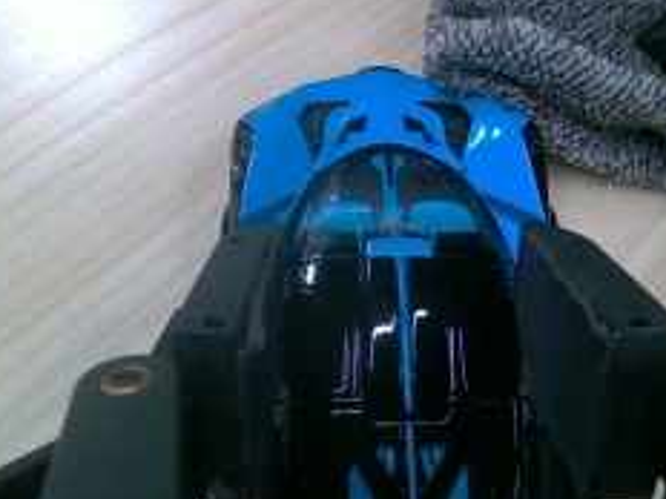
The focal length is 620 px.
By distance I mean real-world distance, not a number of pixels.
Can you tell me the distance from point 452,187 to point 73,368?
0.087m

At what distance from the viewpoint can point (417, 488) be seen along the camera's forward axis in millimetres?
79

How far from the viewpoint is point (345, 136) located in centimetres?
13.2

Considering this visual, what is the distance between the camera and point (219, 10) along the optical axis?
187 mm

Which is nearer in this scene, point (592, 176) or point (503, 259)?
point (503, 259)

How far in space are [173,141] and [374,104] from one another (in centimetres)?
5.6

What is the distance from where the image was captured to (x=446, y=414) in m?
0.083

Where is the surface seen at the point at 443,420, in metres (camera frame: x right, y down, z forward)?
(0.015, 0.023, 0.083)

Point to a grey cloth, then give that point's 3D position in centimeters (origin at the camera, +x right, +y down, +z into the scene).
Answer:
[569, 35], at (5.7, -5.2, 14.8)

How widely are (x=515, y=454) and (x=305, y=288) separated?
0.123ft

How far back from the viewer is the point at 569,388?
7.7cm

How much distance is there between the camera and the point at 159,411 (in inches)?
2.50

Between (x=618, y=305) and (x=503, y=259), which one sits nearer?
(x=618, y=305)

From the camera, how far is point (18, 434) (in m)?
0.126

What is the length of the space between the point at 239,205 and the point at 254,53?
8.6 centimetres

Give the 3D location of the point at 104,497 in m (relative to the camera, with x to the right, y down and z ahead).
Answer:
(-0.020, 0.021, 0.054)

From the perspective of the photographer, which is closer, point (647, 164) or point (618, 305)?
point (618, 305)

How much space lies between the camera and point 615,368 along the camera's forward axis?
0.066 meters
